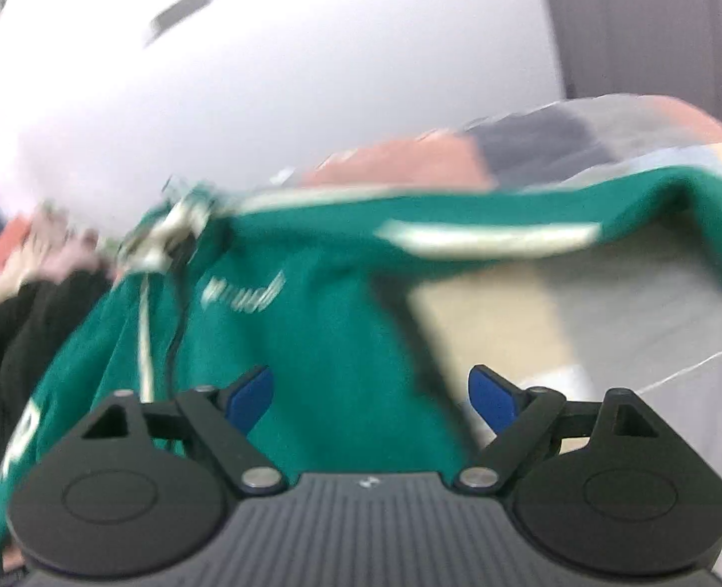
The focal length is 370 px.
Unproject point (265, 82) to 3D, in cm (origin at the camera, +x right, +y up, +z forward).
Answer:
(-37.0, 79.9, 121.1)

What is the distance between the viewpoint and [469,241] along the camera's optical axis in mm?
254

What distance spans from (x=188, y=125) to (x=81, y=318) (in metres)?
1.024

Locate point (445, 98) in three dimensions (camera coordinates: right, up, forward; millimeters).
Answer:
(338, 790, 1324)

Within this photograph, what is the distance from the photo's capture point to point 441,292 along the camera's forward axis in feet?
0.952

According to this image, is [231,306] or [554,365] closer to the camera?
[554,365]

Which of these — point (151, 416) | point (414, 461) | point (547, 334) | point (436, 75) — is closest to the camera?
point (151, 416)

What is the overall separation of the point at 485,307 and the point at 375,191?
0.516 feet

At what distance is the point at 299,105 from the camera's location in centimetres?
129.1

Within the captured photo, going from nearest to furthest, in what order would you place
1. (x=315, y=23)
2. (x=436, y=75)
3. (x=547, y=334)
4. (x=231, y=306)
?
1. (x=547, y=334)
2. (x=231, y=306)
3. (x=315, y=23)
4. (x=436, y=75)

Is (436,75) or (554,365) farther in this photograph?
(436,75)

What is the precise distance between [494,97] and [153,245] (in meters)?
1.422

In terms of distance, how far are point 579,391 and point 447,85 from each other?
1.431 meters

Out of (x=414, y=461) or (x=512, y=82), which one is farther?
(x=512, y=82)

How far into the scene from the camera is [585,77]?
3.605 ft

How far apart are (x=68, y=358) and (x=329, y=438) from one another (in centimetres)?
43.8

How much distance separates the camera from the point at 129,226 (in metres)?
1.510

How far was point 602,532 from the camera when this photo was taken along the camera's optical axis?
36 millimetres

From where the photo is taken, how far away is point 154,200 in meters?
1.455

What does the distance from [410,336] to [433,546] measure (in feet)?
0.762

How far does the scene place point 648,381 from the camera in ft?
0.560

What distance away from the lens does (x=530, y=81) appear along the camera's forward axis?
1275 mm

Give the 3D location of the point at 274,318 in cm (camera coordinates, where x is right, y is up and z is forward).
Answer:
(-7.7, -2.2, 32.5)
